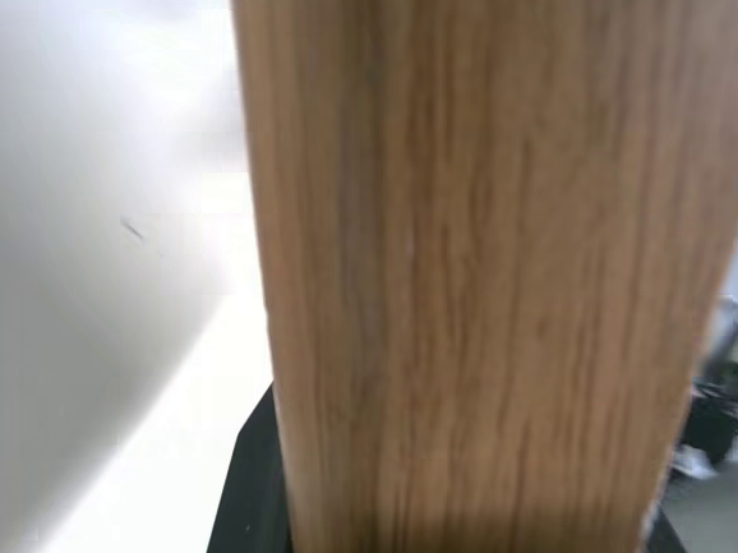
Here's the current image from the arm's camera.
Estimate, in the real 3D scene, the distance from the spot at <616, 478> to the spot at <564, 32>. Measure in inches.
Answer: 1.8
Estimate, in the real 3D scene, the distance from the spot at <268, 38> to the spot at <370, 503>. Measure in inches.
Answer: 1.9
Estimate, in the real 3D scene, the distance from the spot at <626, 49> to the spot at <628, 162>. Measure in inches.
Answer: 0.4
